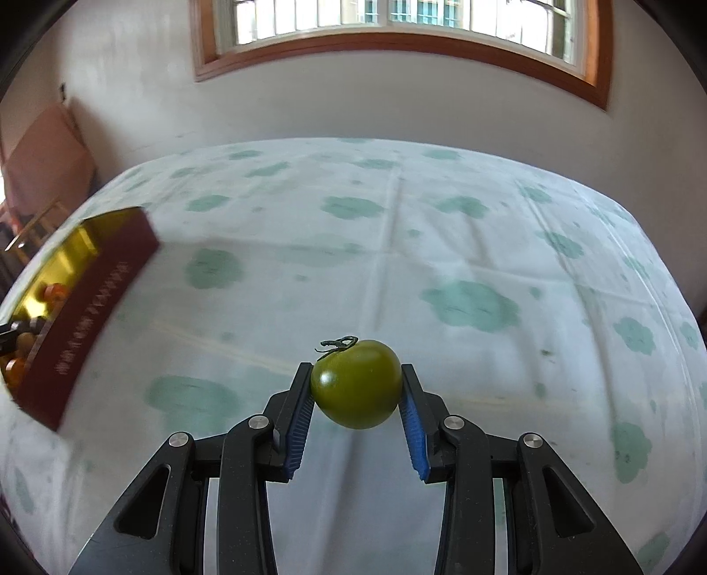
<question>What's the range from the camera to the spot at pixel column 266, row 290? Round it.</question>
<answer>19 centimetres</answer>
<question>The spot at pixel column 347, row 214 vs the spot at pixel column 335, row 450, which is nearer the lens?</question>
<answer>The spot at pixel column 335, row 450</answer>
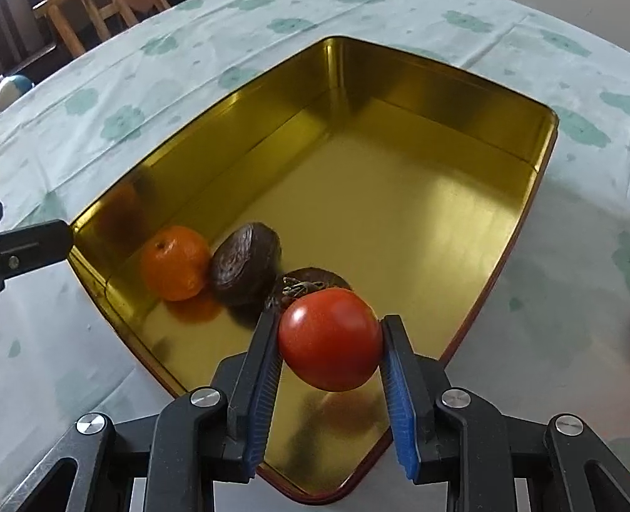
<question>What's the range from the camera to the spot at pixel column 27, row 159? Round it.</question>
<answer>29 centimetres</answer>
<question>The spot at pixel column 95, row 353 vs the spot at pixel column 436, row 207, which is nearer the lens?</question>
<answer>The spot at pixel column 95, row 353</answer>
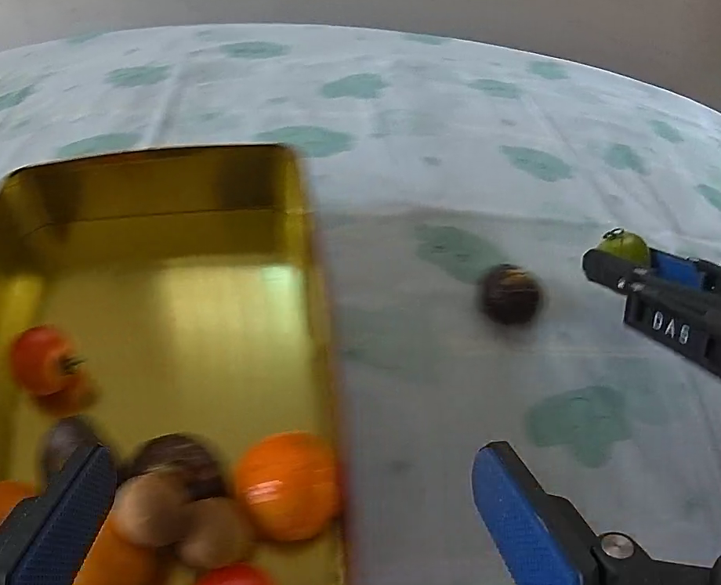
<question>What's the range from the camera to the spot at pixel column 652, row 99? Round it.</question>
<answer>53 centimetres</answer>
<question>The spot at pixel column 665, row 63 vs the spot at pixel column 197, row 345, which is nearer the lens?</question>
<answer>The spot at pixel column 197, row 345</answer>
